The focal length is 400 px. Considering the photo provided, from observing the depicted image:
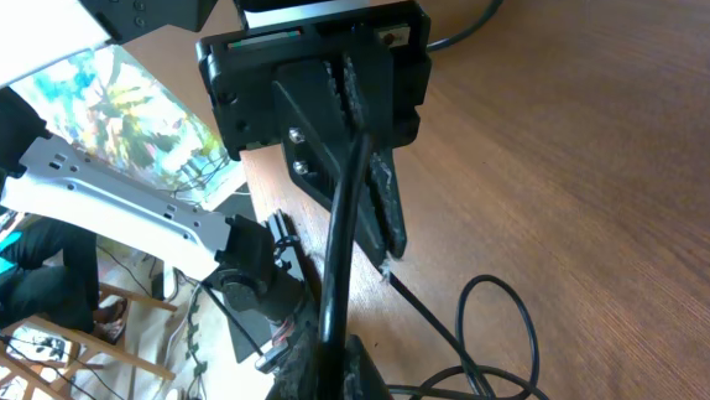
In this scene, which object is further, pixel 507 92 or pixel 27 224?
pixel 27 224

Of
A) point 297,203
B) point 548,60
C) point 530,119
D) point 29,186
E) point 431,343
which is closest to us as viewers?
point 29,186

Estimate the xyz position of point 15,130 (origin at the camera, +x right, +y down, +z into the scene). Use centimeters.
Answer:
(-29.3, -6.0, 33.1)

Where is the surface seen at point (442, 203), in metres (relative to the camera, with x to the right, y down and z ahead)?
(0.113, 0.005, 0.531)

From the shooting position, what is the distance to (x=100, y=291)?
6.071 ft

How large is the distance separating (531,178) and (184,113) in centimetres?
228.6

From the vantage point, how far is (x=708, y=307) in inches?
12.84

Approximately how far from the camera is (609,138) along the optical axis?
460 mm

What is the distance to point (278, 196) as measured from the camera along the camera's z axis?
29.57 inches

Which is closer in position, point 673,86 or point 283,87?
point 283,87

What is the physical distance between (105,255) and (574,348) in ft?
8.967

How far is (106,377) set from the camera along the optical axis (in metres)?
2.091

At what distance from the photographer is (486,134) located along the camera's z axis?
564mm

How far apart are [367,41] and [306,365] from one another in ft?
0.428

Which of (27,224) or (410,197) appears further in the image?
(27,224)

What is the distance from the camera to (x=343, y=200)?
0.100 meters

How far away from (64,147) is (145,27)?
20.5 centimetres

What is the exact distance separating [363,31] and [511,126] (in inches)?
17.03

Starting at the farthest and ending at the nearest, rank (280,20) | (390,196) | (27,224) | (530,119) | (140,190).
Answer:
(27,224) > (530,119) > (140,190) > (280,20) > (390,196)

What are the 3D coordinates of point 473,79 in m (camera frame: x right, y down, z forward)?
(0.187, -0.190, 0.649)

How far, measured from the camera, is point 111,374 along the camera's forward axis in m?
2.073

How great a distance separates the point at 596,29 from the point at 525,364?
18.61 inches

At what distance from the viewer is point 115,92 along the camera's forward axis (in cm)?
222.5
